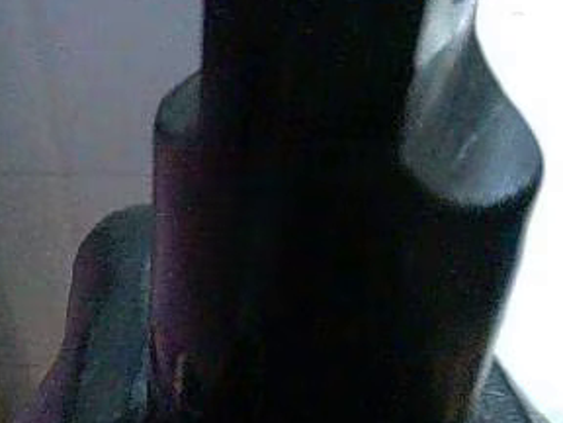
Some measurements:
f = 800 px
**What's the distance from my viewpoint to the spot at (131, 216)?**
About 8.4cm.

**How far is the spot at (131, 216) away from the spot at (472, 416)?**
About 4.0cm.

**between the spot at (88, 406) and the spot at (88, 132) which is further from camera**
The spot at (88, 132).

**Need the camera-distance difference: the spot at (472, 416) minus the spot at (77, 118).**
About -55.2cm.

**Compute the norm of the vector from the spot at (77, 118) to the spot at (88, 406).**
About 57.9cm.

